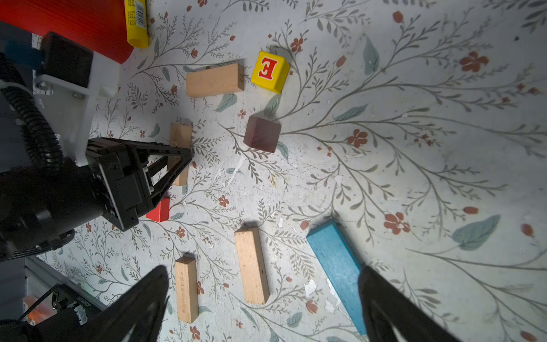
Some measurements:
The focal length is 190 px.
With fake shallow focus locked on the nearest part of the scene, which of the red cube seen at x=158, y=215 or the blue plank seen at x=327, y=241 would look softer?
the red cube
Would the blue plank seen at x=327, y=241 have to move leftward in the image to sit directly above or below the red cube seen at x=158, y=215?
yes
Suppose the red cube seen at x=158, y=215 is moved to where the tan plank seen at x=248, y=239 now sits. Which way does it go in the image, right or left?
right
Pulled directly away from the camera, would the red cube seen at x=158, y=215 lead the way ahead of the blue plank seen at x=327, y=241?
yes
